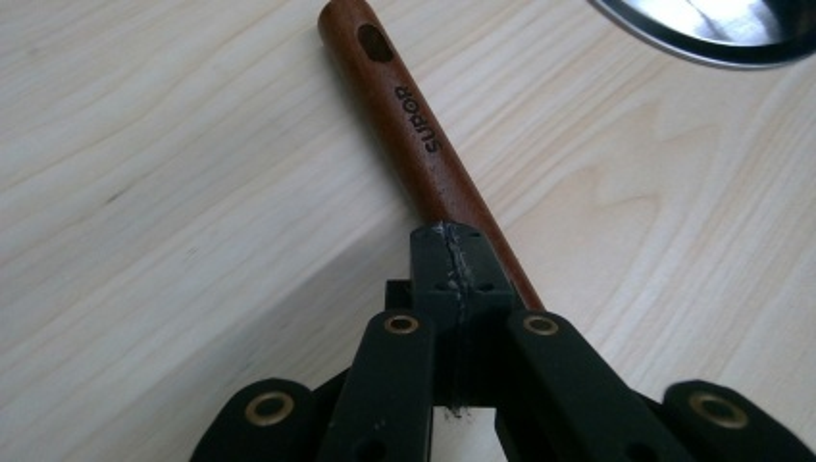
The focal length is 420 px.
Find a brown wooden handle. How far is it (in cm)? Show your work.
Position in the image: (433, 178)
Opposite edges: (399, 176), (451, 146)
Span in pixels = √((451 - 399)² + (176 - 146)²) = 60 px
Real span ≈ 1.5 cm
Distance from the camera = focal length × real span / span in pixels = 420 × 1.5 / 60 = 10.5 cm
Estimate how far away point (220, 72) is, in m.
0.129
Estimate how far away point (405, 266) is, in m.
0.121
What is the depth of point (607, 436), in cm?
4.8
